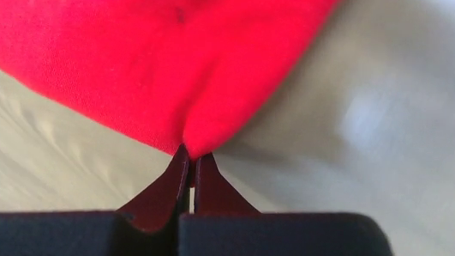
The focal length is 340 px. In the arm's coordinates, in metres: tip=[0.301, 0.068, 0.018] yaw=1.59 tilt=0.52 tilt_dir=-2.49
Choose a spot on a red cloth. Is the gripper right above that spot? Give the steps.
Red cloth: pixel (189, 20)
Going straight down, the gripper lands at: (200, 144)
Error right in the image ≈ -0.002 m
Error up in the image ≈ 0.057 m
Image right, in the arm's axes = (cos(yaw), sin(yaw)) = (cos(1.59), sin(1.59)) = (-0.019, 1.000)
Image up, in the arm's axes = (-sin(yaw), cos(yaw)) = (-1.000, -0.019)
Move = error right · image right + error up · image up = -0.002 · (-0.019, 1.000) + 0.057 · (-1.000, -0.019) = (-0.057, -0.003) m
Target = tip + move = (0.301, 0.068) + (-0.057, -0.003) = (0.244, 0.065) m
Distance to move = √((-0.057)² + (-0.003)²) = 0.057 m
Lined up (within 0.02 m)? 0.057 ≥ 0.02, so no
